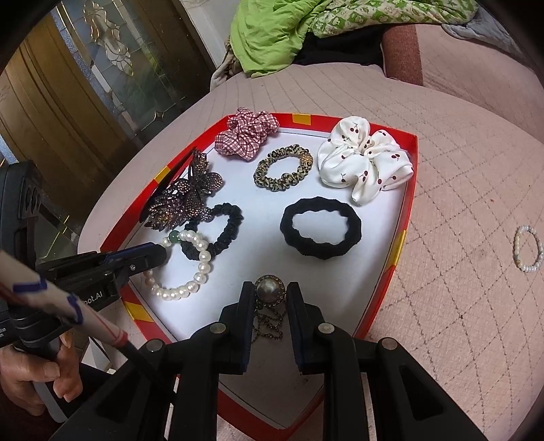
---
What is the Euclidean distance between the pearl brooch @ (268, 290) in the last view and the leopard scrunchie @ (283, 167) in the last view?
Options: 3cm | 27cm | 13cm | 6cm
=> 13cm
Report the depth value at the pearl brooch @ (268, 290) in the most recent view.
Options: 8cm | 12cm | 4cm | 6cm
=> 12cm
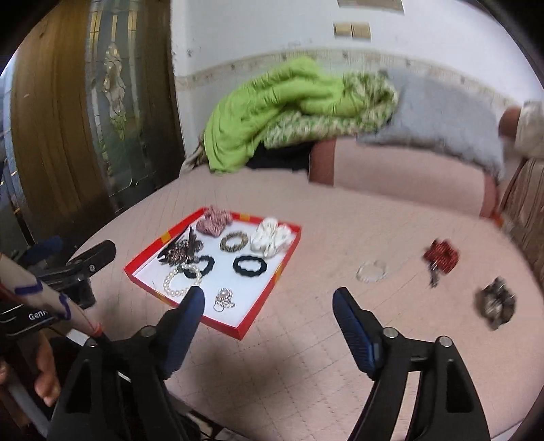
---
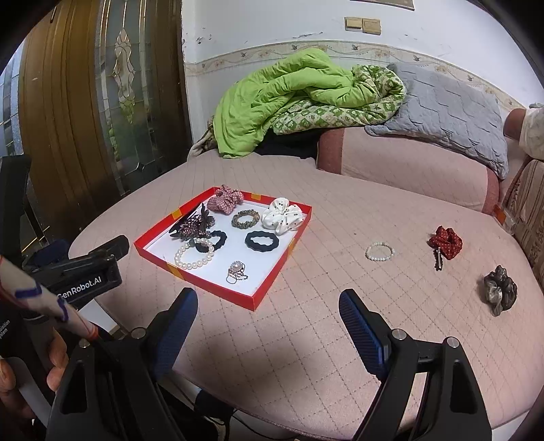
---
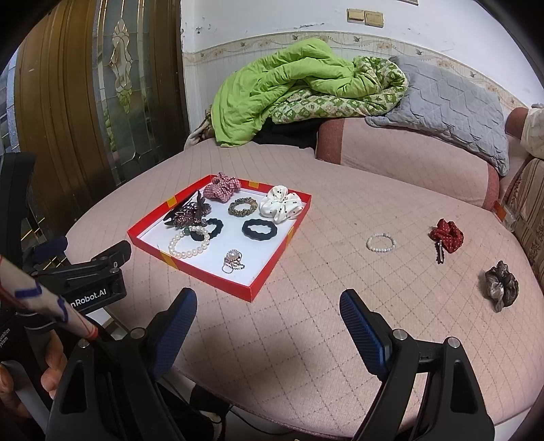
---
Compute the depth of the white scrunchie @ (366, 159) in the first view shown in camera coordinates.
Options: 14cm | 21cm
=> 14cm
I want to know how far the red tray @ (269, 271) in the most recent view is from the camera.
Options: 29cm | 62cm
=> 29cm
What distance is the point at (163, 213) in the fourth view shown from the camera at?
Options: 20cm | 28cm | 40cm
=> 40cm
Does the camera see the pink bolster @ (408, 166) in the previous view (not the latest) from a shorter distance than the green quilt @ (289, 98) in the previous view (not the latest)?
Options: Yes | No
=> Yes
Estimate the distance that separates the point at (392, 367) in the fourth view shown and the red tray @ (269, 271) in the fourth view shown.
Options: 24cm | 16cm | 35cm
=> 24cm
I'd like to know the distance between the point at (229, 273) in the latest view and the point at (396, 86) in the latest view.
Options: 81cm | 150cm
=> 81cm
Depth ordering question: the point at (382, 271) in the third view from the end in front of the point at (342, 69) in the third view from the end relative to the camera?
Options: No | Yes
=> Yes
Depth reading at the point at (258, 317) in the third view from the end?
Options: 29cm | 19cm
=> 29cm
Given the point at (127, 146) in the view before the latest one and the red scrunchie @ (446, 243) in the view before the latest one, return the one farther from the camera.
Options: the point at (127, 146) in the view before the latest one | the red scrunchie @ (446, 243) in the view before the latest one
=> the point at (127, 146) in the view before the latest one
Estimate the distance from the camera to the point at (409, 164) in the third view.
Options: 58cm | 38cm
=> 58cm
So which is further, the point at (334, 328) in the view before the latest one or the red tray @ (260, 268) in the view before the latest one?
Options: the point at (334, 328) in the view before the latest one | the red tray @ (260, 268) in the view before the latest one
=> the red tray @ (260, 268) in the view before the latest one
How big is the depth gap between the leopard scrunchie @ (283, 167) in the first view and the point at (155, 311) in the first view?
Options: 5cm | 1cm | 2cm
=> 5cm
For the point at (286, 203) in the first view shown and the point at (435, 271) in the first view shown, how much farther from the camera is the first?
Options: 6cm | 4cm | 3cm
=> 6cm
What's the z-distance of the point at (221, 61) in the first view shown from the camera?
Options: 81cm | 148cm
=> 81cm
